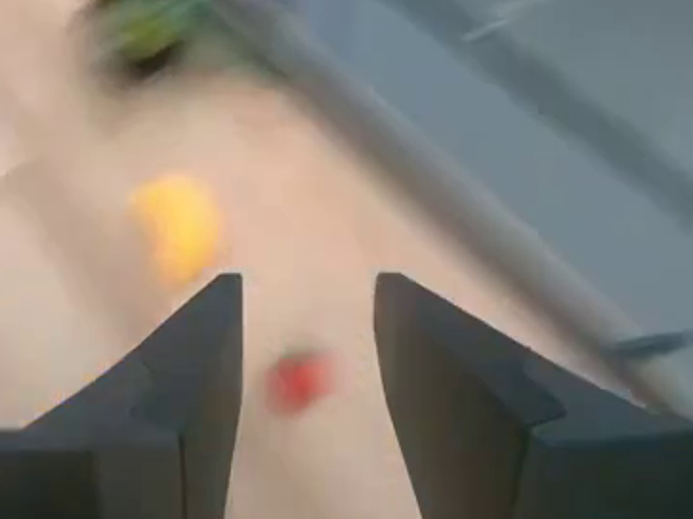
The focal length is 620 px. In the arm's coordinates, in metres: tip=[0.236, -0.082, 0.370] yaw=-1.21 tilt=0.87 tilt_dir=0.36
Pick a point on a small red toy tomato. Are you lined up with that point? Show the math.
Small red toy tomato: at (298, 376)
Where the gripper would land if lowered straight down: (271, 471)
Offset right in the picture ≈ 0.020 m
Offset up in the picture ≈ 0.068 m
Picture right, in the arm's axes = (cos(yaw), sin(yaw)) = (cos(-1.21), sin(-1.21)) = (0.353, -0.936)
Picture up, in the arm's axes = (-sin(yaw), cos(yaw)) = (0.936, 0.353)
Move = offset right × picture right + offset up × picture up = 0.020 × (0.353, -0.936) + 0.068 × (0.936, 0.353) = (0.071, 0.005) m
Goal = tip + move = (0.236, -0.082) + (0.071, 0.005) = (0.307, -0.077) m
Distance to move = √(0.071² + 0.005²) = 0.071 m
Lined up (within 0.02 m)? 0.071 ≥ 0.02, so no
